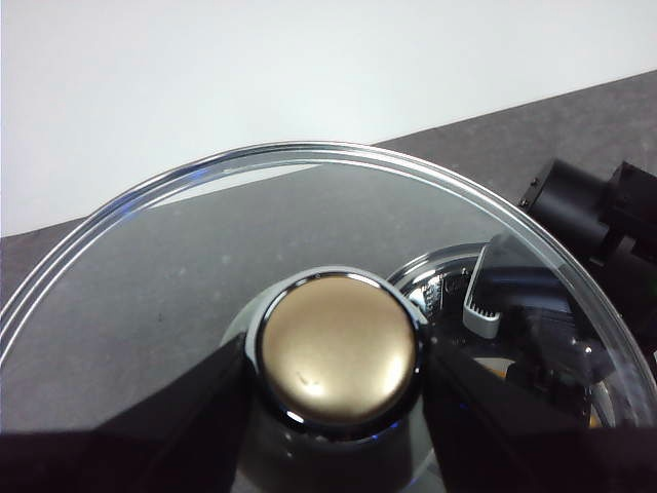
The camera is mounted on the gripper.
[request] depth from camera for the spot at (588, 356)
(Unit: m) Round it. Number only.
[reply] 0.18
[request] Please compare the lid @ (186, 267) and the spot at (169, 192) and say which is nearer to the camera. Not visible? Then just say 'missing'.
[reply] spot at (169, 192)
[request] Is the camera more than 1 meter away from the spot at (319, 45)?
[reply] No.
